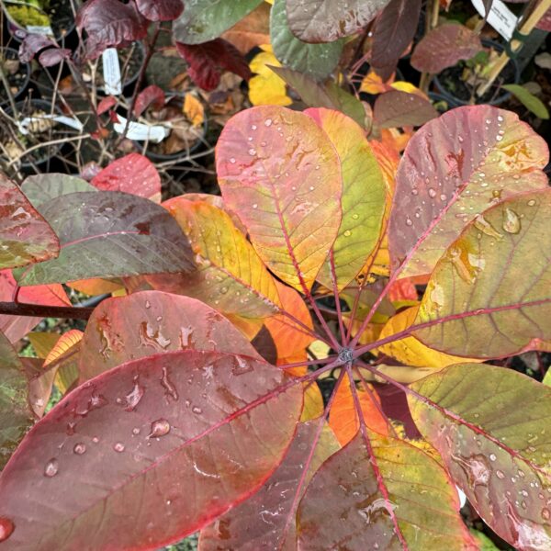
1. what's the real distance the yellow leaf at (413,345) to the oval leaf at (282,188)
11.1 cm
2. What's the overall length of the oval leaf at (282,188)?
8.5 cm
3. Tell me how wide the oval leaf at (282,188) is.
5.4 cm
